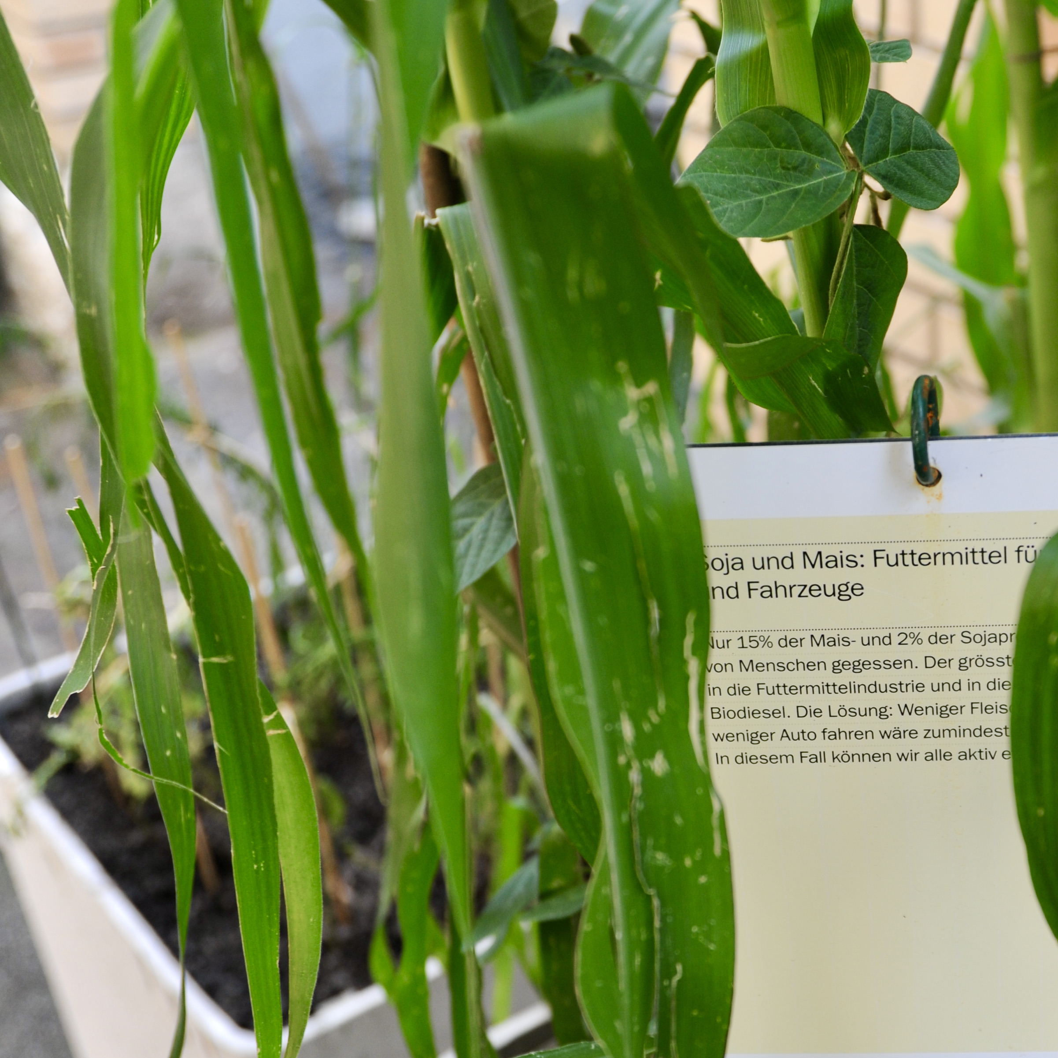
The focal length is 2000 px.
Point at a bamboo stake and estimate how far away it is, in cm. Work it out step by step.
Position in the image: (291, 717)
Opposite edges: (238, 516), (347, 923)
Size in pixels = sqrt((347 - 238)**2 + (923 - 516)**2) = 421 px
True size ~ 31.9 cm
Distance from the camera = focal length * true size / size in pixels = 2000 * 31.9 / 421 = 151.5 cm
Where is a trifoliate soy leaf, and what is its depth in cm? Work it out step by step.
Position in the image: (770, 174)
Opposite edges: (680, 180), (846, 170)
Size in pixels = sqrt((846 - 680)**2 + (180 - 170)**2) = 166 px
True size ~ 5.6 cm
Distance from the camera = focal length * true size / size in pixels = 2000 * 5.6 / 166 = 67.5 cm
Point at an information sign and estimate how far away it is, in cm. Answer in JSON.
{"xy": [926, 745], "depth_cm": 74.7}
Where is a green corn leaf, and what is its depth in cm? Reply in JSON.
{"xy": [240, 770], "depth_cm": 65.4}
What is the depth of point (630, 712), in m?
0.547
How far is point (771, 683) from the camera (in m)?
0.748
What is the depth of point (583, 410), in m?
0.535
